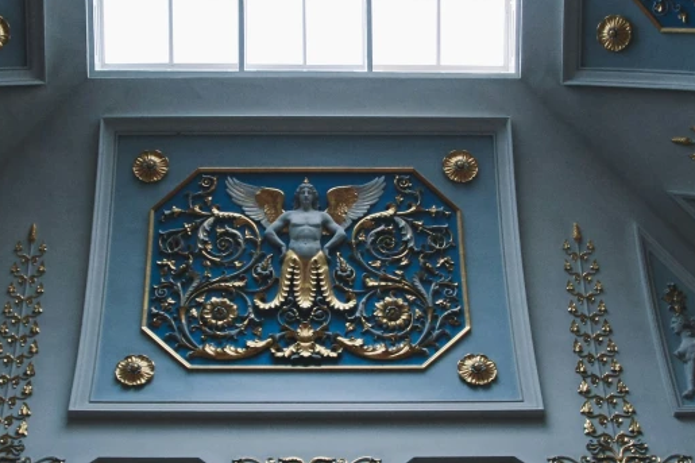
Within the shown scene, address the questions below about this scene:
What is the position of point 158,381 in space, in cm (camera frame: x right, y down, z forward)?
(-147, 117, 1076)

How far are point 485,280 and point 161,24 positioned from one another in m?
3.77

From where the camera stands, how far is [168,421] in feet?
34.3

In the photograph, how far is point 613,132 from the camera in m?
11.8

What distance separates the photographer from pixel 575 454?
33.8ft

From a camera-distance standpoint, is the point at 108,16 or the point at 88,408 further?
the point at 108,16

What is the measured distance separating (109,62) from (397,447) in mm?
4530

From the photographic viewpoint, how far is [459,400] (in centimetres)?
1066

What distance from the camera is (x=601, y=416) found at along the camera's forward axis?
10490mm

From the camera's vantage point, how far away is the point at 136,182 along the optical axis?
39.1 ft

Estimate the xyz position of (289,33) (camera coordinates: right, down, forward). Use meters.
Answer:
(-0.53, -1.80, 12.63)

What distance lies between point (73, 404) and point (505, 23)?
5.21 metres

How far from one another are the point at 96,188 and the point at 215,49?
1791mm

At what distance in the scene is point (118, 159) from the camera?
12.0 meters

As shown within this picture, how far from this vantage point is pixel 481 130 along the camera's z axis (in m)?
12.2

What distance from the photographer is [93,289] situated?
11.2 m

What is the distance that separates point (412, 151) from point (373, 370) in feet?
7.26

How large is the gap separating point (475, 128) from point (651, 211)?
1.66 m

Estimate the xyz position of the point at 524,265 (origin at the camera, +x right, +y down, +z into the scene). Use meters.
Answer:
(1.46, 0.28, 11.49)
